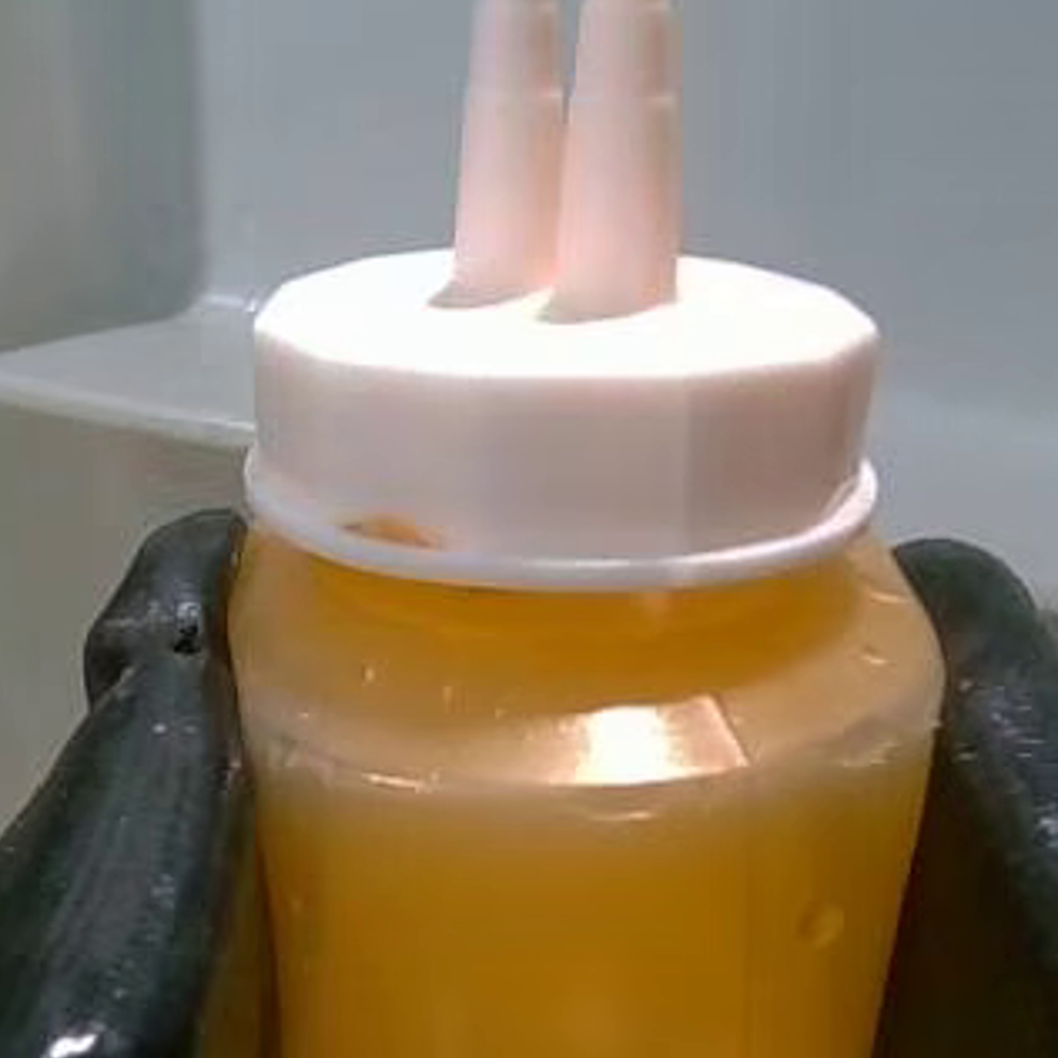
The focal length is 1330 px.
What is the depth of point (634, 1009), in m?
0.067
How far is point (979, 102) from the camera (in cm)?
27.7
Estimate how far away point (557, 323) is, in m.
0.068
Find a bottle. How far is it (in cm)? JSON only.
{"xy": [584, 654], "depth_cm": 6.4}
